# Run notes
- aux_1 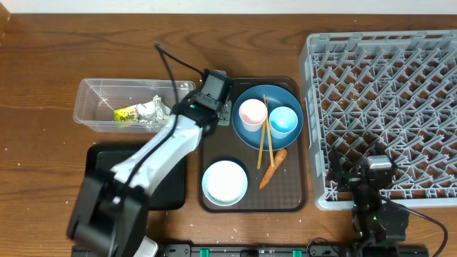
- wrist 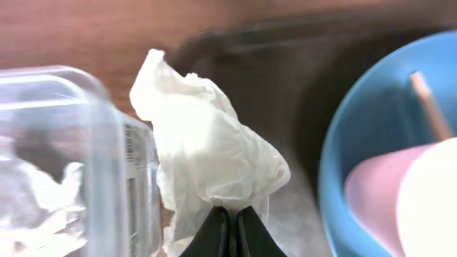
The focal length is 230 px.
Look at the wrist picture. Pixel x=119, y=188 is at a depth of 11.8 cm.
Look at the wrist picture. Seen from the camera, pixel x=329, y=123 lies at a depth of 18.9 cm.
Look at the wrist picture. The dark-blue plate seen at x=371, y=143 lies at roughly 18.4 cm from the camera.
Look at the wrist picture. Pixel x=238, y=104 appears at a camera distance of 19.3 cm.
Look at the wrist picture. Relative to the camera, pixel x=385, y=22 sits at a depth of 19.7 cm.
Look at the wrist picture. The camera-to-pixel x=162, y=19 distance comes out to 20.9 cm.
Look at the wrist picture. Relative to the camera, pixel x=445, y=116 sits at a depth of 18.1 cm.
